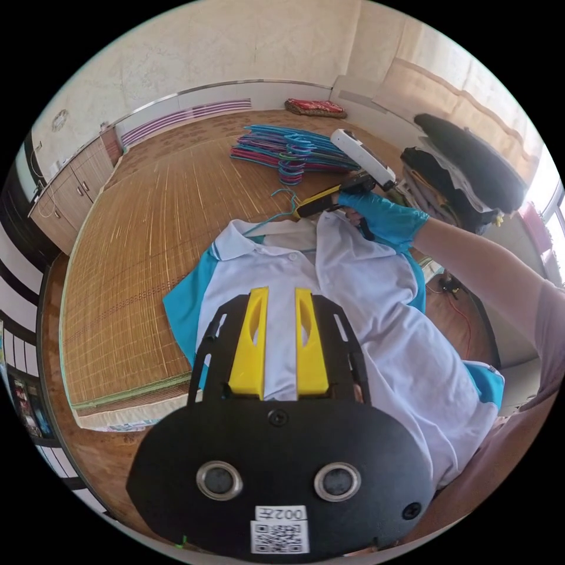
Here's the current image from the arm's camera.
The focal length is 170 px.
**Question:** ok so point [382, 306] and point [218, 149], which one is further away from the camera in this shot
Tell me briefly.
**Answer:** Point [218, 149] is the farther one.

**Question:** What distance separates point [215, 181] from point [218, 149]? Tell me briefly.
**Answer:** Looks like 32.7 cm.

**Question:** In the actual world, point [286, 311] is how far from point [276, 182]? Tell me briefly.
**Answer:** Best guess: 39.5 cm.

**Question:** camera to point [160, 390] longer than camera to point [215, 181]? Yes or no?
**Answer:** no

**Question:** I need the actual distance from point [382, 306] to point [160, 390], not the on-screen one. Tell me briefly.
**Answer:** It's about 41.5 cm.

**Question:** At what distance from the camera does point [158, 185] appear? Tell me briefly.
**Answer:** Roughly 43.1 cm from the viewpoint.

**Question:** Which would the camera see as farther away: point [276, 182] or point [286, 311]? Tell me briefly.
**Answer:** point [276, 182]

